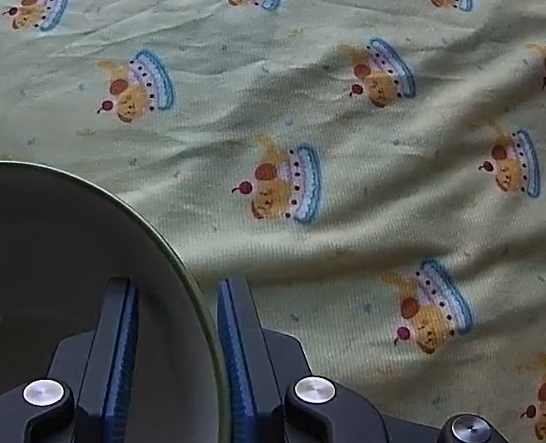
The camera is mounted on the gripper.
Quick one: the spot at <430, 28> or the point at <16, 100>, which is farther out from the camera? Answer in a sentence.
The spot at <430, 28> lies farther out.
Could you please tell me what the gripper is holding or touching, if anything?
The rim of a round grey dish
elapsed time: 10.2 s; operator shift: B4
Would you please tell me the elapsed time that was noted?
10.2 s
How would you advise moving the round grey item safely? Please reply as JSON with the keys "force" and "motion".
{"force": "gentle but firm", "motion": "slow and level"}
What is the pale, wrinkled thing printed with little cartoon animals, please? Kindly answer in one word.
Cloth
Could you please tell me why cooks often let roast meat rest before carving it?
So it keeps more of its juices
